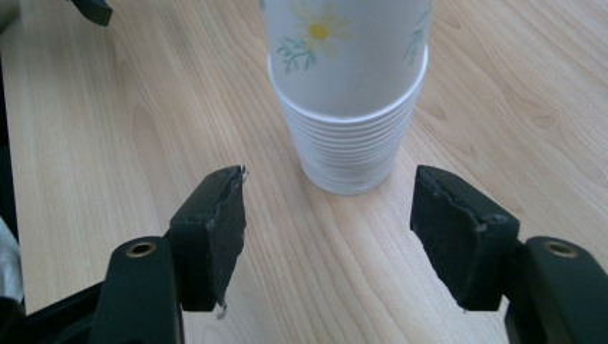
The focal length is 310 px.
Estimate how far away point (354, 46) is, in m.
0.098
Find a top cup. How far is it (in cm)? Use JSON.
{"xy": [347, 45], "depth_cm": 9.8}
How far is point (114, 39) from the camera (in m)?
0.323
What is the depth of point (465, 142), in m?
0.230
